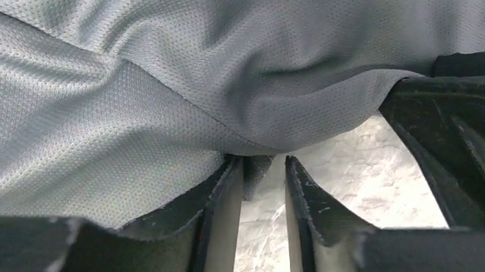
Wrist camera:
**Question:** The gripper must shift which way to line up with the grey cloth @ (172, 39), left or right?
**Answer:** left

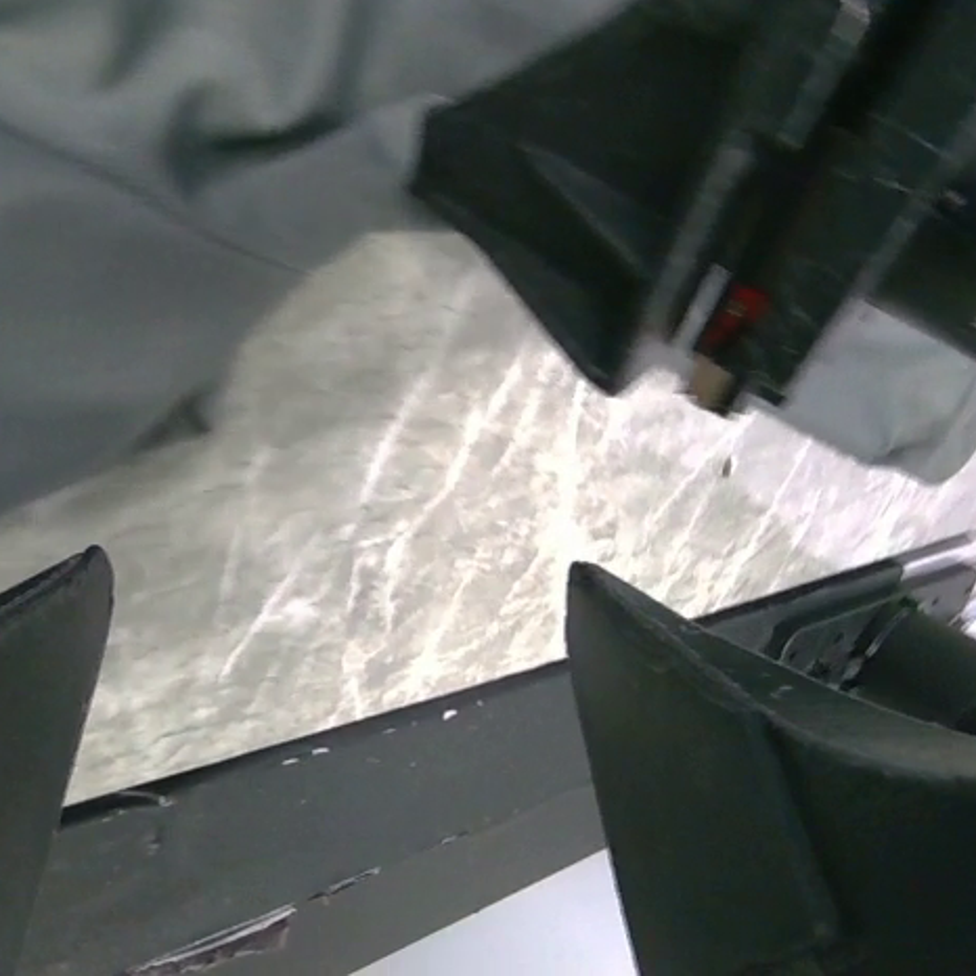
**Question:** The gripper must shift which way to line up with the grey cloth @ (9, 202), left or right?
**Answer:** left

